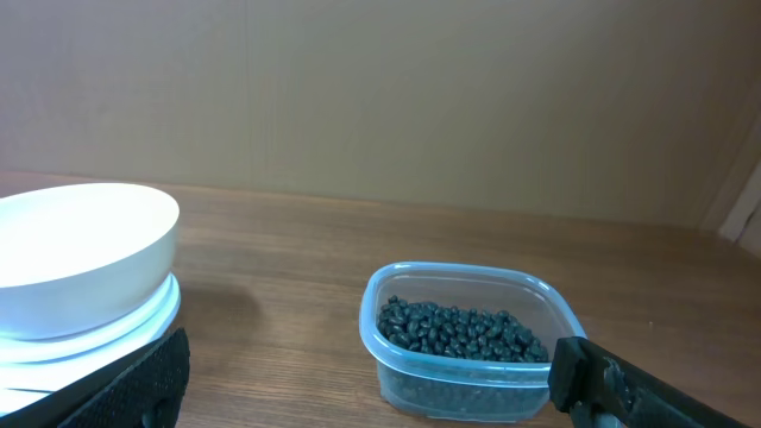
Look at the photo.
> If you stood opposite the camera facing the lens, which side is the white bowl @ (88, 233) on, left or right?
Right.
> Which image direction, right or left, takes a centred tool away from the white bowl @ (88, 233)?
Right.
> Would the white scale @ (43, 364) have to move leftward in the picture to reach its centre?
No.
